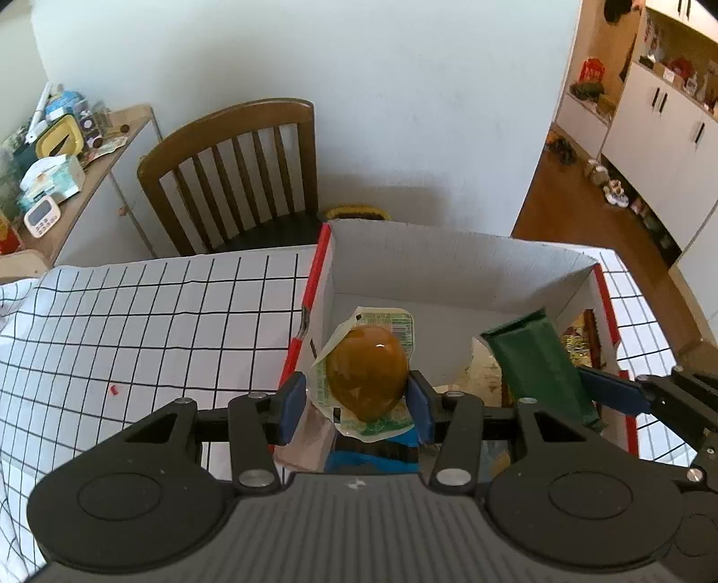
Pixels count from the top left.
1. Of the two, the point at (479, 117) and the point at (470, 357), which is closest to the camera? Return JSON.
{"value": "point at (470, 357)"}
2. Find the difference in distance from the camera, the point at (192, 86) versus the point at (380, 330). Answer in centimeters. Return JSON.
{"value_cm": 56.4}
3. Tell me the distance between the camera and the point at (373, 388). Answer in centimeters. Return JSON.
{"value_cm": 14.1}
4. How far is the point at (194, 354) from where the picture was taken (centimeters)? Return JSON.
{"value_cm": 33.6}
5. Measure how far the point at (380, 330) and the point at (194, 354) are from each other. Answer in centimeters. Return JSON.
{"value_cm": 26.9}
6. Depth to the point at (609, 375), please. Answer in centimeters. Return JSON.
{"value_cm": 14.1}
